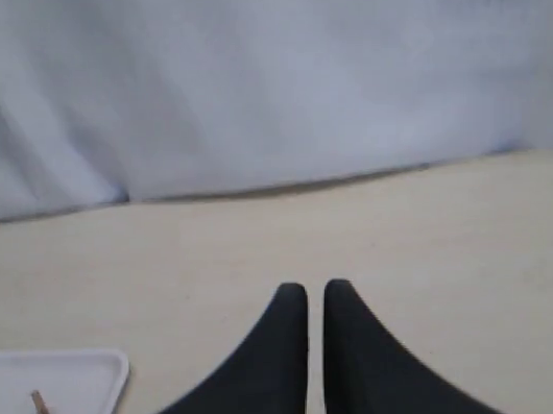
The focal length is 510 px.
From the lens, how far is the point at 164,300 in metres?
0.578

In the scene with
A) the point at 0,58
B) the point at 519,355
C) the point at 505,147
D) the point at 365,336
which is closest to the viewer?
the point at 365,336

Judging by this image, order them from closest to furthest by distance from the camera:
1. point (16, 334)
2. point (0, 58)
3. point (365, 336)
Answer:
point (365, 336)
point (16, 334)
point (0, 58)

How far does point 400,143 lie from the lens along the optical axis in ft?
2.278

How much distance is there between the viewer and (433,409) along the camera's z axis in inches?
2.54

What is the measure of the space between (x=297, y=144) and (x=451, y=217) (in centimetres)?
21.8

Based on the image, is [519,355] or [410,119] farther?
[410,119]

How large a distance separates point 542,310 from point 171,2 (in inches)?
19.93

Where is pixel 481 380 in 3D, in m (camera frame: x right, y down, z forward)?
(0.171, 0.144, 0.428)

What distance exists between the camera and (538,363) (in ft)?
1.422

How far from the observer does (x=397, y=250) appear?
584 millimetres

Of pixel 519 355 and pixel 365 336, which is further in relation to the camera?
pixel 519 355

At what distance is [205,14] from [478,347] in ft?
1.498

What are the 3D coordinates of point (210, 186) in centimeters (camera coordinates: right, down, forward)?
(-9.4, -3.0, 73.0)

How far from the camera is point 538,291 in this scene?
1.637 ft

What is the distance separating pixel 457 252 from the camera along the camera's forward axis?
56.4 centimetres

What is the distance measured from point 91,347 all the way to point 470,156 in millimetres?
537

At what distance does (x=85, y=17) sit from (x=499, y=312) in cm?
55.4

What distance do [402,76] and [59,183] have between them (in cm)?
49.1

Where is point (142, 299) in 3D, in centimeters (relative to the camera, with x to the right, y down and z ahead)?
(-15.0, 10.4, 58.6)

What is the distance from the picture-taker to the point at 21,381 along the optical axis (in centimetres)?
51.7

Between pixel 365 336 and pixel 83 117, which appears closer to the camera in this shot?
pixel 365 336

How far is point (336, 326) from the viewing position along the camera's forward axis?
0.093 m
